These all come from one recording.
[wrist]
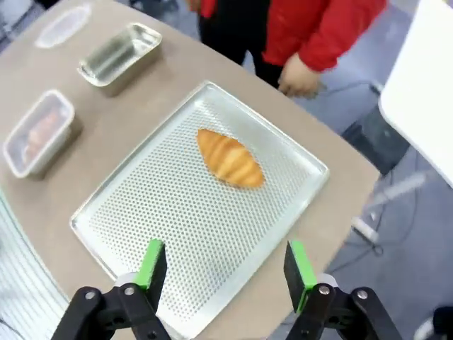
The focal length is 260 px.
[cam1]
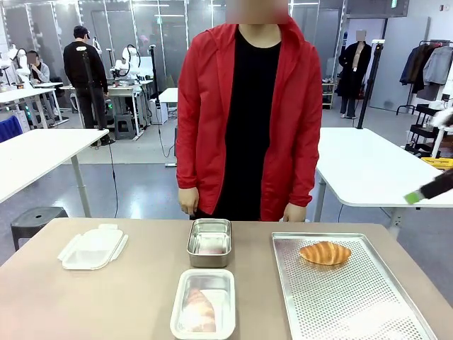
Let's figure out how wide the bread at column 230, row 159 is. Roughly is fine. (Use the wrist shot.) 7 centimetres, roughly.
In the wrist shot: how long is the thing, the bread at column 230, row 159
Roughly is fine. I'd say 15 centimetres.
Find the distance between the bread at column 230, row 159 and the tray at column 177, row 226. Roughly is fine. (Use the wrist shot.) ~15 centimetres
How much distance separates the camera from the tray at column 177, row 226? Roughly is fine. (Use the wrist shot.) Maybe 43 centimetres.
